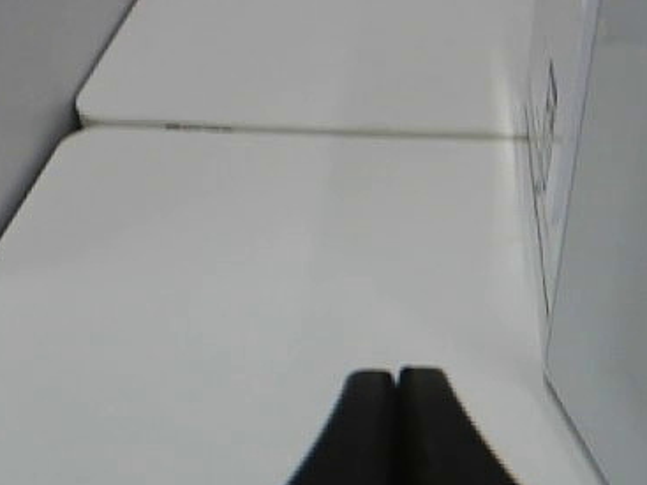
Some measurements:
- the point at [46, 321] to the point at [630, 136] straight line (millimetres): 349
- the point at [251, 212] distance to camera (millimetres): 578
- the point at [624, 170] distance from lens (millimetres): 327
